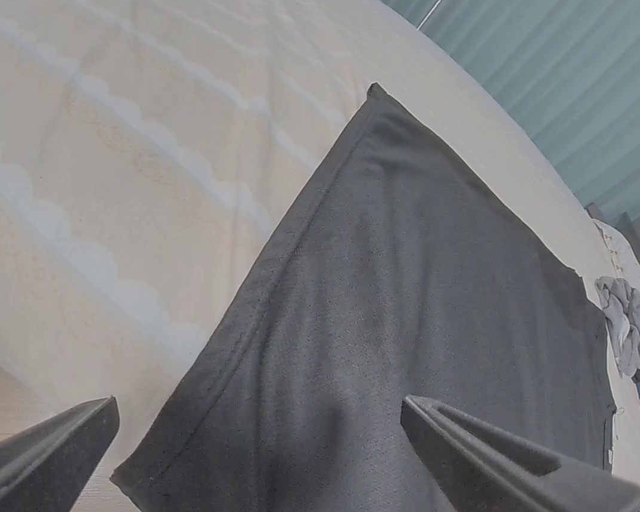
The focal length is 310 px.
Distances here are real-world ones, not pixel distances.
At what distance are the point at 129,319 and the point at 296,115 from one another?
0.637ft

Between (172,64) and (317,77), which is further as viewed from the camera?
(317,77)

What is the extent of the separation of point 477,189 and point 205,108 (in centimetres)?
32.8

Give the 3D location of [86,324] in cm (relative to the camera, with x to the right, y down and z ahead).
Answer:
(-8.9, 2.7, 9.7)

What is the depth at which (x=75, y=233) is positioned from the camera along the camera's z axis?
0.105 metres

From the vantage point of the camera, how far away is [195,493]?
0.311 feet

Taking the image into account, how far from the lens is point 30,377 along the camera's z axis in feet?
0.305

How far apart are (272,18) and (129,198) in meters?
0.333

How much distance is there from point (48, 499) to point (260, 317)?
0.105 m

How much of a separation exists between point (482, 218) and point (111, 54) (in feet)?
1.243

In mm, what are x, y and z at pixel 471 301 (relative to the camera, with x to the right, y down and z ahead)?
(124, 36, 244)

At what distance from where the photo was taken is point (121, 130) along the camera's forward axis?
0.137m

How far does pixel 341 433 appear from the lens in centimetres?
13.4

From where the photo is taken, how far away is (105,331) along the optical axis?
99mm

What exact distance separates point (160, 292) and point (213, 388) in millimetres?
45

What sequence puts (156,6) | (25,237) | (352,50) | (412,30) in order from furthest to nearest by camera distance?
1. (412,30)
2. (352,50)
3. (156,6)
4. (25,237)

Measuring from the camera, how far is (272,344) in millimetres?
134

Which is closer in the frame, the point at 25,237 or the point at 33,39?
the point at 25,237

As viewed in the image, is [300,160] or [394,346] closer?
[394,346]

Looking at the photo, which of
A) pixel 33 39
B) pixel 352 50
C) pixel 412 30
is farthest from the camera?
pixel 412 30

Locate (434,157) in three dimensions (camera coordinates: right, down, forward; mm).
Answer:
(130, -109, 336)

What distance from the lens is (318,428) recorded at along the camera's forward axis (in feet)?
0.424

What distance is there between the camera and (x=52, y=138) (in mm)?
112
